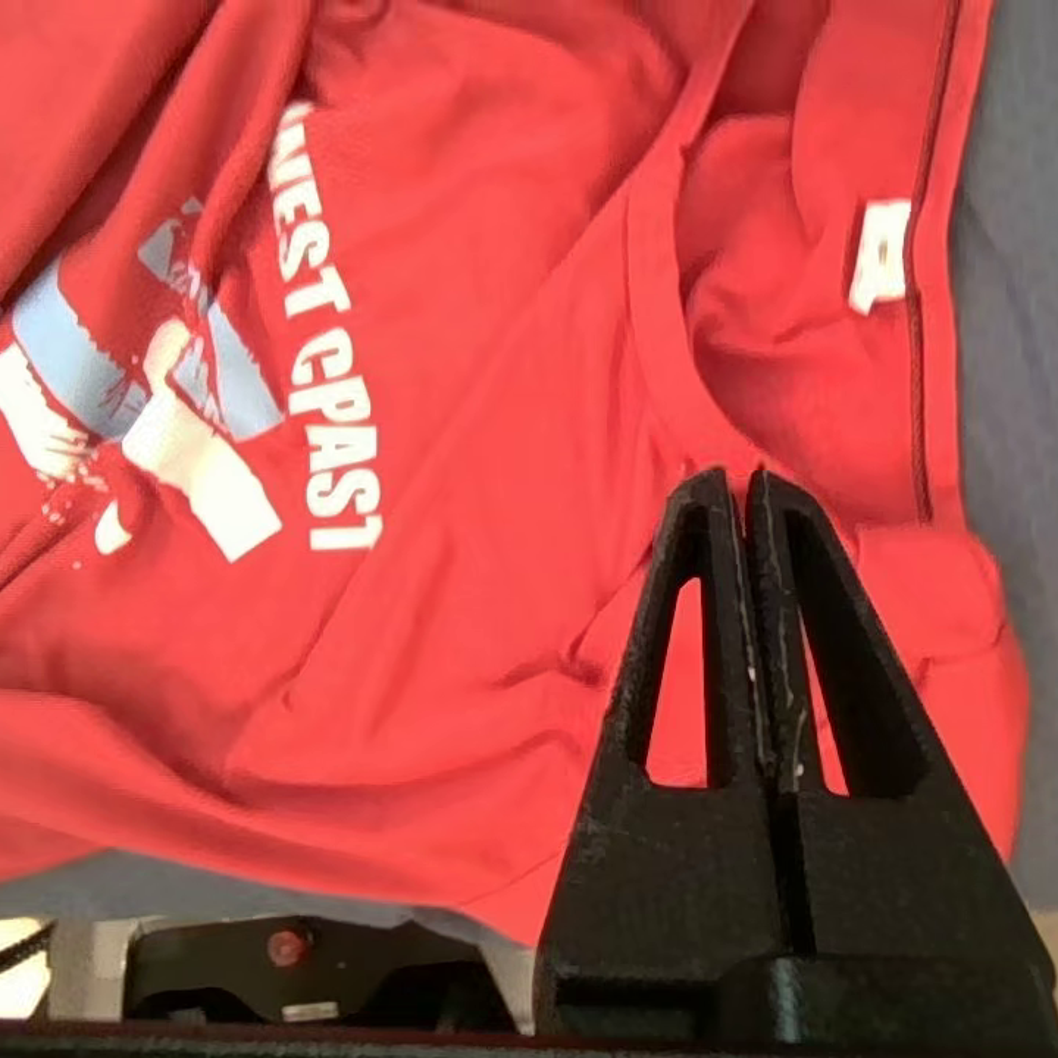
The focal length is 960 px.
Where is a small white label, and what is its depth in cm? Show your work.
Location: (877, 284)
Endpoints: (876, 301), (882, 200)
Size in the image = √((882 − 876)² + (301 − 200)²) = 101 px
Physical size ≈ 2.8 cm
Distance = focal length × physical size / size in the image = 960 × 2.8 / 101 = 26.6 cm
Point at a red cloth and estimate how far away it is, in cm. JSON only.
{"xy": [407, 254], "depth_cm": 27.6}
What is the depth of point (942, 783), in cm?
8.4
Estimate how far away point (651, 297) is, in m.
0.261
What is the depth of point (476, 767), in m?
0.287
